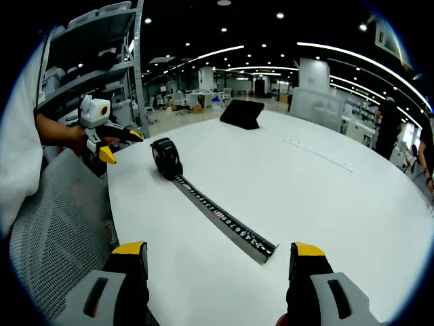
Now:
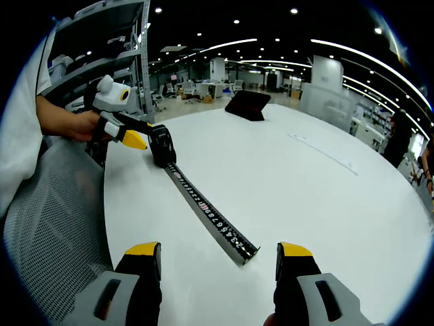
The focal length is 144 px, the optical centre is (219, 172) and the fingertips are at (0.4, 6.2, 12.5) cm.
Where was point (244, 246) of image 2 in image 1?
[263, 245]
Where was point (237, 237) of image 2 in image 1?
[255, 239]
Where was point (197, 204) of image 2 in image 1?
[213, 213]
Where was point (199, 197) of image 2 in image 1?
[213, 206]
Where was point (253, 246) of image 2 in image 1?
[272, 245]
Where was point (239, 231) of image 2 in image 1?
[257, 233]
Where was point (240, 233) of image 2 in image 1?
[258, 235]
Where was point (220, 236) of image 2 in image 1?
[240, 239]
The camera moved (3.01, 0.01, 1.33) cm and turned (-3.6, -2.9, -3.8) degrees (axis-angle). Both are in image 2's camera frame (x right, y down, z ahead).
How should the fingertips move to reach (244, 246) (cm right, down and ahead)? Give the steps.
Match in image 1: (263, 245)
Lens distortion: too large to triangulate
Depth ≈ 16.0 cm
Right of the camera ≈ 3.1 cm
Down from the camera ≈ 9.2 cm
Offset = (right, down, depth) - fingertips = (3.1, 9.2, 16.0) - (0.4, 6.2, 12.5) = (2.7, 3.0, 3.5) cm
Is that point where the fingertips would close? no
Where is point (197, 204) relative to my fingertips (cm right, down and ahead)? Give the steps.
Match in image 1: (213, 213)
Lens distortion: small
Without the rotation = (213, 213) rotated by (3.6, 2.9, 3.8) degrees = (218, 203)
Disparity in x = 218 - 197 = 21 px
Pixels from centre = 218 - 219 = -1 px
Depth = (focal length * move right - pixels from centre * move ahead) / disparity = (144 * 3.01 - (-1) * 1.33) / 21 = (433.44 - (-1.33)) / 21 = 434.77 / 21 = 20.7 cm
Right of the camera ≈ -3.2 cm
Down from the camera ≈ 4.8 cm
Offset = (right, down, depth) - fingertips = (-3.2, 4.8, 20.7) - (0.4, 6.2, 12.5) = (-3.6, -1.4, 8.2) cm
Is that point where the fingertips would close? no
